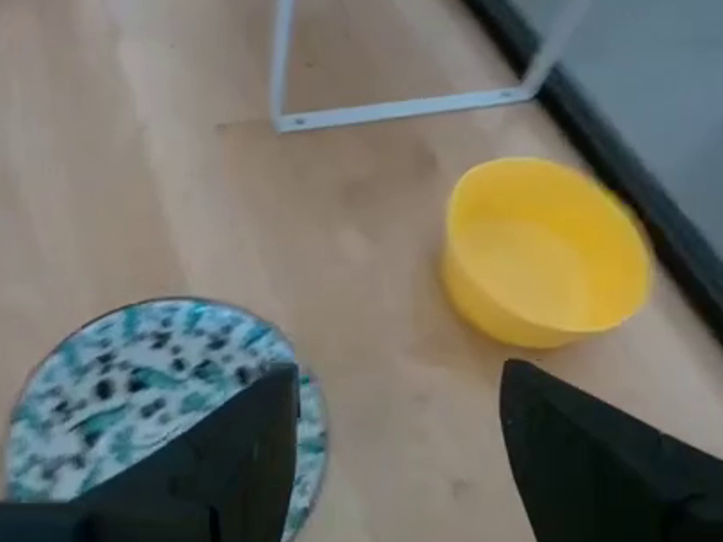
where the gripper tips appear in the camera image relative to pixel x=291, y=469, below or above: Above.
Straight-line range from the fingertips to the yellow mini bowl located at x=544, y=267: 28.1 centimeters.
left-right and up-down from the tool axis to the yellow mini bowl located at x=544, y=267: Right by 11.8 centimeters; down by 6.0 centimeters.
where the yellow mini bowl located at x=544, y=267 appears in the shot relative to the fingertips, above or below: Above.
